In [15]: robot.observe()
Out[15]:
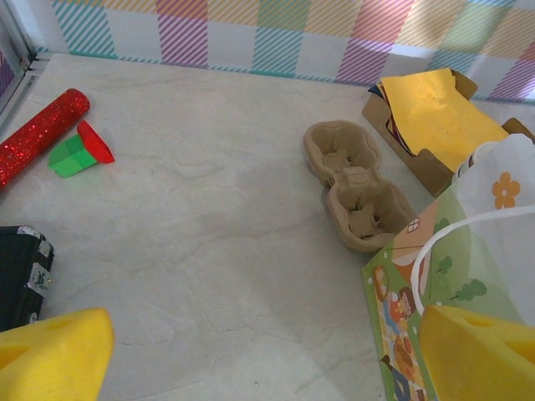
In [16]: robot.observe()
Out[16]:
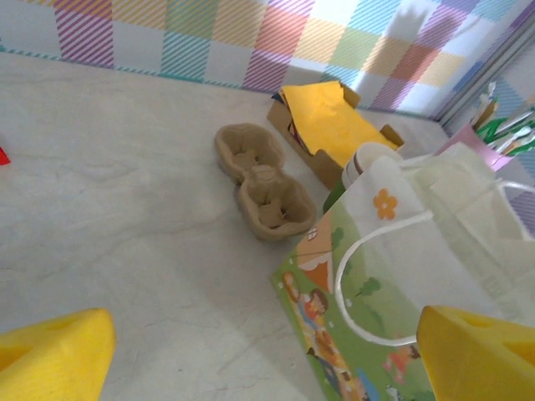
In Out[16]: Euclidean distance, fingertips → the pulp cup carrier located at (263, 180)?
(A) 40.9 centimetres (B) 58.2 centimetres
A
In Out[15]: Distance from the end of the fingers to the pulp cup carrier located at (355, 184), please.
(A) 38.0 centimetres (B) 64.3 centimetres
A
